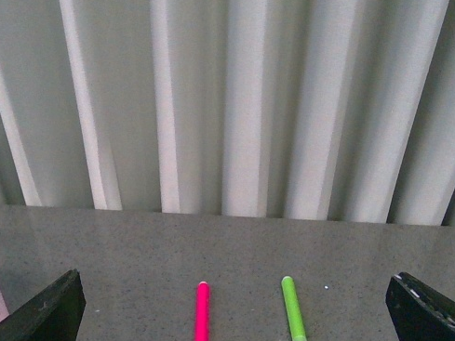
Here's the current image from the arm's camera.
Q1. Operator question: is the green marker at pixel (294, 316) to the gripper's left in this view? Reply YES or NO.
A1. NO

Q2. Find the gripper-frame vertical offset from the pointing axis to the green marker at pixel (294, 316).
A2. down 26.3 cm

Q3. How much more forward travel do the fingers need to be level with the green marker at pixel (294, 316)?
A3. 22.9 cm

